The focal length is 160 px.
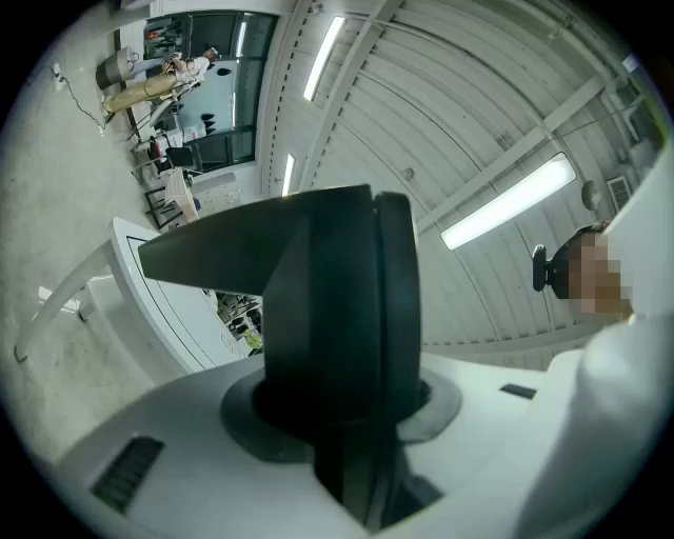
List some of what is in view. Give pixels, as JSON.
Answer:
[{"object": "black slab", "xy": [338, 316]}, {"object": "table", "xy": [147, 283]}]

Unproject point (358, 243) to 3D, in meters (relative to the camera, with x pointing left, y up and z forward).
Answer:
(-0.009, 0.011, 0.069)

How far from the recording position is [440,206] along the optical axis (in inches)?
54.27

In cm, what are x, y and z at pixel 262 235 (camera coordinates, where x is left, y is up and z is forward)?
(3.6, 1.7, 7.2)

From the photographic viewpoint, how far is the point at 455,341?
213.3 cm

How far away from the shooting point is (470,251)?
4.848ft

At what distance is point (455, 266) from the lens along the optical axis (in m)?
1.689

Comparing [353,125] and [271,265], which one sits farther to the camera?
[353,125]

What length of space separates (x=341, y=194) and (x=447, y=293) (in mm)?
2413

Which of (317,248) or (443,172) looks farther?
(443,172)

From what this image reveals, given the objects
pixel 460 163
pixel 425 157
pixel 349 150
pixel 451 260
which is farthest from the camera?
pixel 349 150

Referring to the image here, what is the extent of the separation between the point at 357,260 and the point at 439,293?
244.7 cm

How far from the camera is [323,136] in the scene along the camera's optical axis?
2.051 meters

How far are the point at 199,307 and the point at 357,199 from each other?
85.8cm

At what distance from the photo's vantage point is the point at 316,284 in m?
0.069

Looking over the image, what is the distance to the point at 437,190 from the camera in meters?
1.445

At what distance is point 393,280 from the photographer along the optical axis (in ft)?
0.228

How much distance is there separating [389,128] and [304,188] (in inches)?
80.06
